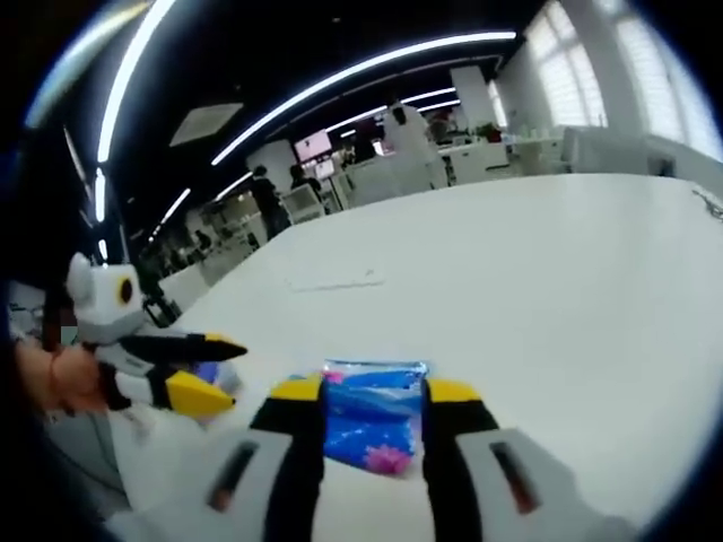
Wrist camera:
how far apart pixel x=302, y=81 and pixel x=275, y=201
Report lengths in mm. Pixel x=302, y=81 and pixel x=275, y=201 are 2059 mm apart.
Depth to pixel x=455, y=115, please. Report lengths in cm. The distance from the camera to pixel x=455, y=115 is 416.4 cm.
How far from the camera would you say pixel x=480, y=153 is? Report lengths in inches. From where the picture was taken, pixel x=480, y=153 is about 91.3 in away.
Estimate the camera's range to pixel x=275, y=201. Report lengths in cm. Seen from the camera, pixel x=275, y=201 lies at a depth of 341.2 cm.
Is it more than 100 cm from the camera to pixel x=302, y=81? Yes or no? yes
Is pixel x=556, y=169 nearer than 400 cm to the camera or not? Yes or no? yes
